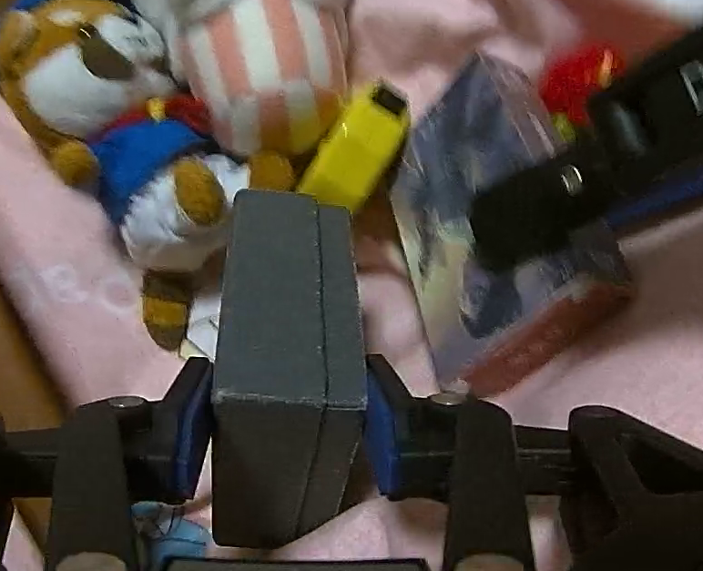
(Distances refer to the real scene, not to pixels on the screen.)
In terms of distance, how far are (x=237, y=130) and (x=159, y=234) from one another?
45 millimetres

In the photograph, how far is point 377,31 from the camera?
10.07 inches

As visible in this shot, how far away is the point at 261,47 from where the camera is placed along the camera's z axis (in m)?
0.22

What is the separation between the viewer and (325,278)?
0.493ft

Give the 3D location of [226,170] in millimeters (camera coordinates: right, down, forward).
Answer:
(-43, -40, 231)

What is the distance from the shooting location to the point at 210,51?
0.729 feet

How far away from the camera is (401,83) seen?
10.25 inches

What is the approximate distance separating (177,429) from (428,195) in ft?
0.45

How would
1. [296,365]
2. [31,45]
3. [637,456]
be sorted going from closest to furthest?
[637,456] < [296,365] < [31,45]

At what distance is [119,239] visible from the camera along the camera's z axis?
0.787 feet

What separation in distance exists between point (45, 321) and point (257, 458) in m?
0.14

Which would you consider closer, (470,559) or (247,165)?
(470,559)

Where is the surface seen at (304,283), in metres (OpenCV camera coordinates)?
(-0.010, 0.000, 0.148)

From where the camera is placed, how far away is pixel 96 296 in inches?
9.25

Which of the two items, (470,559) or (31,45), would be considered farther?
(31,45)

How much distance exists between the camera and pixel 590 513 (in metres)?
0.08

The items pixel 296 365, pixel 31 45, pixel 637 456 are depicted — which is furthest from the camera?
pixel 31 45

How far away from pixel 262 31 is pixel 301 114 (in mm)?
32

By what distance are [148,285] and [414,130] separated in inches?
4.34

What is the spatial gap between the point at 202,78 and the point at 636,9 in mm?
154

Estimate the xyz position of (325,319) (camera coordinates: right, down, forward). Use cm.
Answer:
(-0.5, 0.7, 14.1)

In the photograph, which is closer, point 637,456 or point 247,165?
point 637,456

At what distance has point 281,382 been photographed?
0.13m
